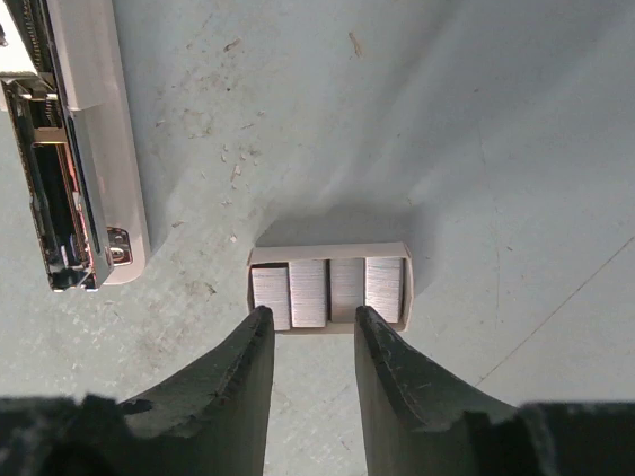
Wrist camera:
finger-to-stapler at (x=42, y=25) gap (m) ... 0.104
